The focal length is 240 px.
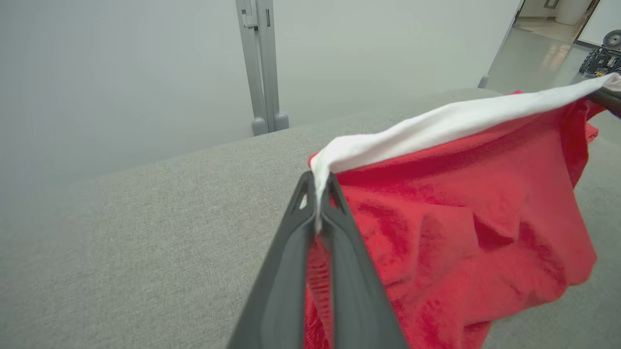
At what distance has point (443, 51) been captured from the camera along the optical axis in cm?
82.2

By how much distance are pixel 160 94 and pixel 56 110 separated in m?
0.202

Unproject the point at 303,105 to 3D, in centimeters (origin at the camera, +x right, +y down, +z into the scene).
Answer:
(-2.2, -18.2, 71.7)

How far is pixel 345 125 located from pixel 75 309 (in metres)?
0.388

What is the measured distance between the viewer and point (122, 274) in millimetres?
203

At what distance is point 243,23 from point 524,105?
54.4 cm

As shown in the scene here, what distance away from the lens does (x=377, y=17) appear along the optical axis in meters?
0.644

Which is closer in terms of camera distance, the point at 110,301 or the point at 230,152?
the point at 110,301

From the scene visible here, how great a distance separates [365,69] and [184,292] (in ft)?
2.390

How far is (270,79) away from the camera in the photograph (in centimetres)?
62.4

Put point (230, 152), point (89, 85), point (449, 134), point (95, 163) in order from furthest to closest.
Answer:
point (95, 163), point (89, 85), point (230, 152), point (449, 134)

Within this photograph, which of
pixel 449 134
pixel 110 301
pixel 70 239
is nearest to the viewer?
pixel 449 134

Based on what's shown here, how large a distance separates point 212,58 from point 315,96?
11.83 inches

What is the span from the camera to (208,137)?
25.42 inches

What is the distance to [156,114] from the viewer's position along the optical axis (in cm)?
55.1

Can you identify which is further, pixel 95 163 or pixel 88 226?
pixel 95 163

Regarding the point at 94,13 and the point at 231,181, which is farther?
the point at 94,13

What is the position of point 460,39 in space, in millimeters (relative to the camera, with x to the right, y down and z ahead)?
(527, -447, 820)

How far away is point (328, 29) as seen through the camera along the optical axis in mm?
606

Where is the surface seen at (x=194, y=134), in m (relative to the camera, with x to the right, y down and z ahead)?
(-0.308, -0.081, 0.622)

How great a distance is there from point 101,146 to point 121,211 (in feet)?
1.333

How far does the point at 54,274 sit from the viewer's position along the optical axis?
0.661 ft

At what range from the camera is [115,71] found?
0.468 m
